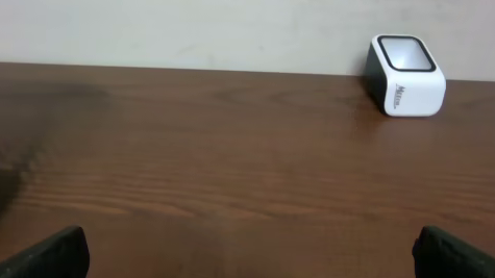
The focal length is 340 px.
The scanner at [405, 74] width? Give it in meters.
About 0.131 meters.
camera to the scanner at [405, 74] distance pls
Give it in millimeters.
I'd estimate 475 millimeters.
